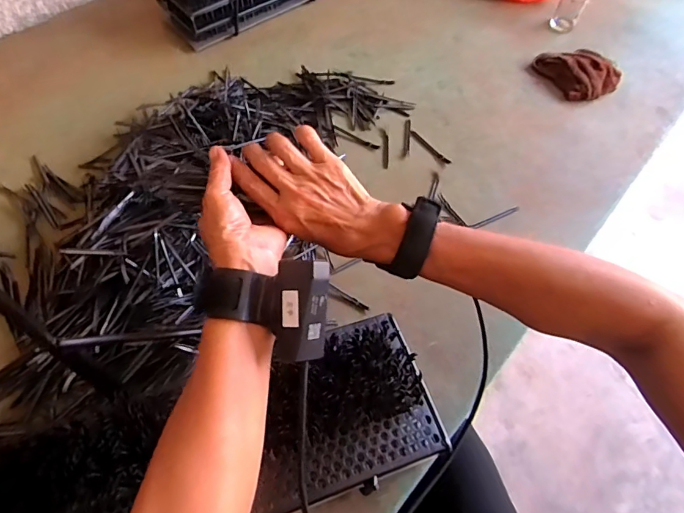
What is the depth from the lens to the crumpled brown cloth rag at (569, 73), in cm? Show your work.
Edge pixels: (534, 74), (616, 66)
Physical span across the line of sight ≈ 15.9 cm
Apparent span = sqrt((616 - 534)^2 + (74 - 66)^2) = 82 px
Focal length ≈ 450 px
Depth = focal length * physical span / apparent span = 450 * 15.9 / 82 = 87.3 cm
